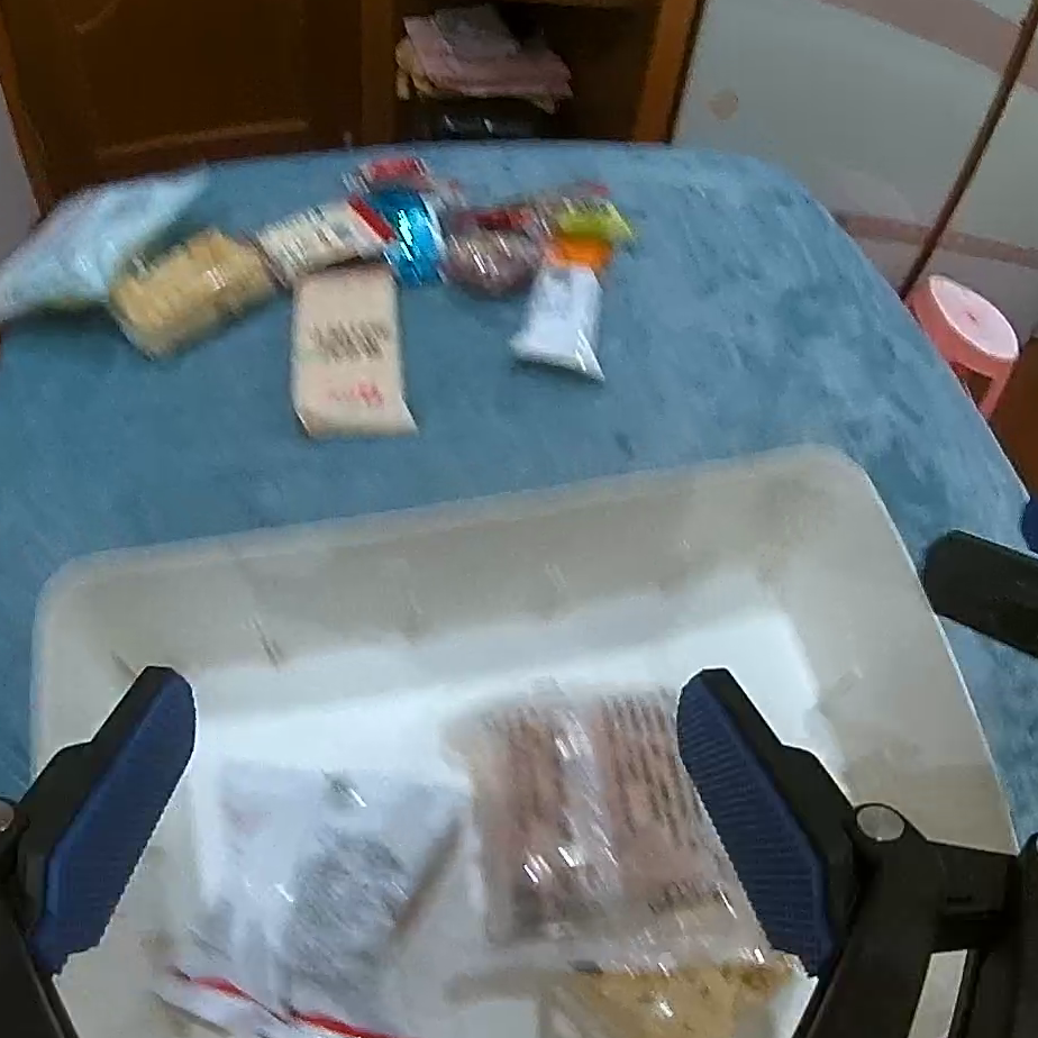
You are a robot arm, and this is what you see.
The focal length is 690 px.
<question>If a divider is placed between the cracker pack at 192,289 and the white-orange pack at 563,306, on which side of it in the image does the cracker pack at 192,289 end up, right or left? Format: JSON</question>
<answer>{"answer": "left"}</answer>
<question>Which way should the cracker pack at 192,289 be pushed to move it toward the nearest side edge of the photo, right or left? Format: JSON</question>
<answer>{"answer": "left"}</answer>
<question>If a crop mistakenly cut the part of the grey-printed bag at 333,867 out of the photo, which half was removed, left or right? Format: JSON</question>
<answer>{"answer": "left"}</answer>
